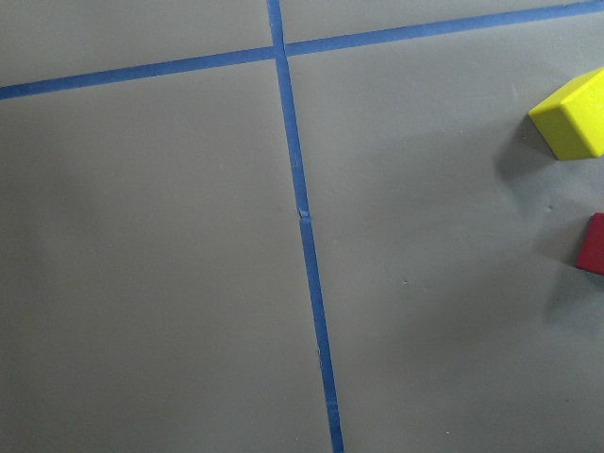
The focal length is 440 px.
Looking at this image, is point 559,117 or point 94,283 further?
point 94,283

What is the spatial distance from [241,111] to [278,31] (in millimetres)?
70

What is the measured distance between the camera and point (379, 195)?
36.5 centimetres

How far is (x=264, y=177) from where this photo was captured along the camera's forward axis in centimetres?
36.2

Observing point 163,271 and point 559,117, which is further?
point 163,271

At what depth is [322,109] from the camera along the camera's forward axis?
35.8cm

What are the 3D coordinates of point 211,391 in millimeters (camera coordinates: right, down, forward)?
(-78, 139, 377)

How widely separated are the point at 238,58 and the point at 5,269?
10.26 inches

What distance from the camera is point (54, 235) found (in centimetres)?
36.3

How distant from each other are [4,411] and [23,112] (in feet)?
0.833

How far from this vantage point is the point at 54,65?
35.0 centimetres

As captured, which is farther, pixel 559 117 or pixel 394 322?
pixel 394 322

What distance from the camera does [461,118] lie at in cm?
36.0

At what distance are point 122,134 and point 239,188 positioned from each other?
0.340 ft

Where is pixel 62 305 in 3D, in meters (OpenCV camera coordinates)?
(-0.201, 0.064, 0.368)

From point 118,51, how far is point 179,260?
0.174 m

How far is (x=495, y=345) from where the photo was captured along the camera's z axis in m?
0.378

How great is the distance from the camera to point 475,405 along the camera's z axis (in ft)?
1.255

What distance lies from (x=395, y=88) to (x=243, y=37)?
0.423 ft

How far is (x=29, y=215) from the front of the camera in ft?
1.184

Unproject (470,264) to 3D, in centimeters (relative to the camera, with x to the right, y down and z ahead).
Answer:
(14.2, 3.0, 37.1)
